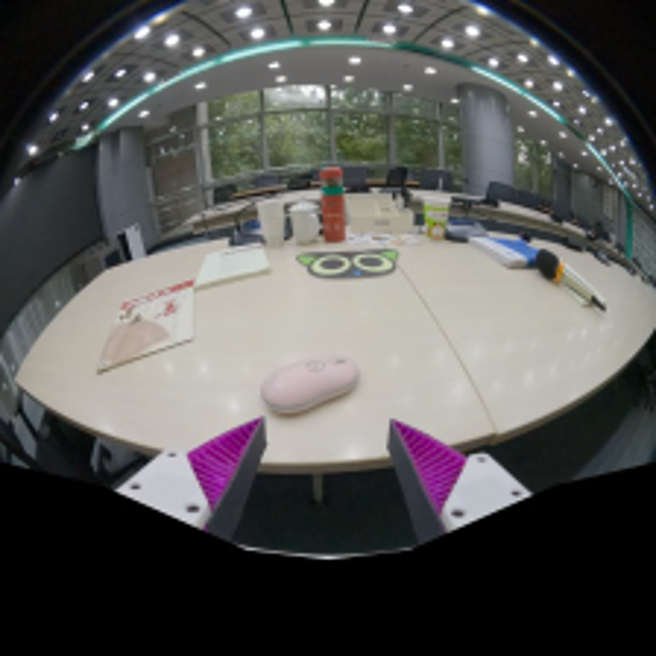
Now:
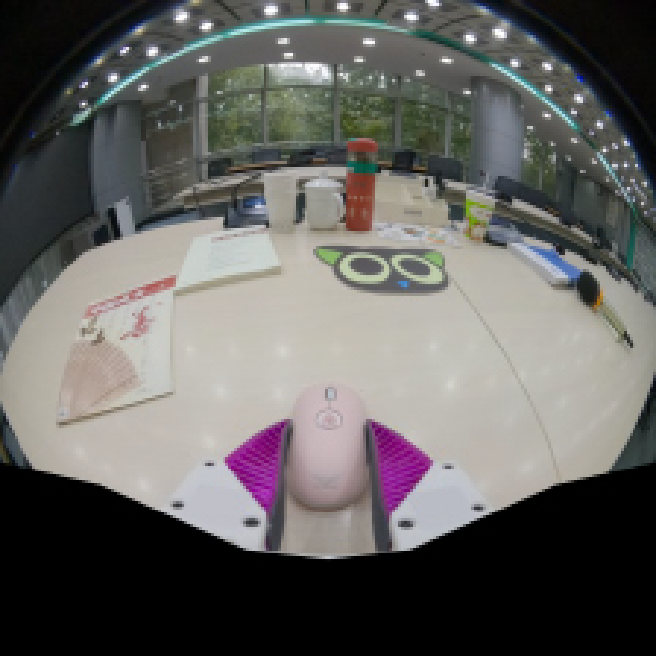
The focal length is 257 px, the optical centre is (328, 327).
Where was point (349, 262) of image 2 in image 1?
[321, 262]
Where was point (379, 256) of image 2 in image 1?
[344, 256]
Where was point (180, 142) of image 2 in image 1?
[184, 168]
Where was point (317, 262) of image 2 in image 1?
[297, 263]
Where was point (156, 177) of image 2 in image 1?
[164, 203]
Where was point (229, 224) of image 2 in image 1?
[234, 242]
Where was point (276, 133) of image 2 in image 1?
[278, 156]
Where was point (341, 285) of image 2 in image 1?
[311, 277]
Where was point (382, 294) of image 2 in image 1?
[340, 281]
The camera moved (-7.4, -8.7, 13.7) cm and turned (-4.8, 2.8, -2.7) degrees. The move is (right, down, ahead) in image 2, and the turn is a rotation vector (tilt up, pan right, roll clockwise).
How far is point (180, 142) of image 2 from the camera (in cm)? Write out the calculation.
Match in image 1: (184, 168)
Lens distortion: too large to triangulate
Depth ~ 331.4 cm
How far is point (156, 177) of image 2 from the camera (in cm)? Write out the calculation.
Match in image 1: (164, 203)
Lens distortion: too large to triangulate
Depth ~ 364.0 cm
